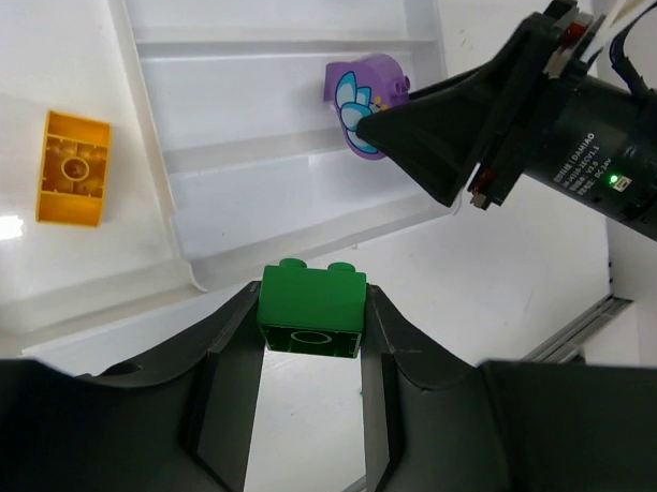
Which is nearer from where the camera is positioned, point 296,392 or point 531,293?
point 296,392

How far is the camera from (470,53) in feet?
1.51

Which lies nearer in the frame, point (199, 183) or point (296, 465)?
point (199, 183)

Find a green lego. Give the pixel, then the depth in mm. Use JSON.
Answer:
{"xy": [309, 296], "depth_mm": 128}

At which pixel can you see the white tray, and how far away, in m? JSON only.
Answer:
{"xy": [185, 265], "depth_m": 0.297}

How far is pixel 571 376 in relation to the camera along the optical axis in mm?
33

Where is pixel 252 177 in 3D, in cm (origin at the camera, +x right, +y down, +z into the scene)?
(-5.8, -5.3, 32.5)

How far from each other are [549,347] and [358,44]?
1.598ft

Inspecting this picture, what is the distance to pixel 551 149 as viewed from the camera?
8.17 inches

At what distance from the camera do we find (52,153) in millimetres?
221

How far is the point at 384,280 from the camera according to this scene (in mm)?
412

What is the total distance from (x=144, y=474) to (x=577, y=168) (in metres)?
0.22

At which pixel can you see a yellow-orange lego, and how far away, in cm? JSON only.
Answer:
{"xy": [73, 167], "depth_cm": 22.7}

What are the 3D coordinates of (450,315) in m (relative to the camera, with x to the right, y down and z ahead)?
(0.136, 0.078, 0.470)

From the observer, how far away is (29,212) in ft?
0.81

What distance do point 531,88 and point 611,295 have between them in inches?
27.58

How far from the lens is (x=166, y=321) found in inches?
11.72

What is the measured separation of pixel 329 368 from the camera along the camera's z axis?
0.38m

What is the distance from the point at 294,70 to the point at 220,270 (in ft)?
0.56

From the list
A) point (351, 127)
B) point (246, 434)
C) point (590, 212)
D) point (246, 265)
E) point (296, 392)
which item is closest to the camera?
point (246, 434)
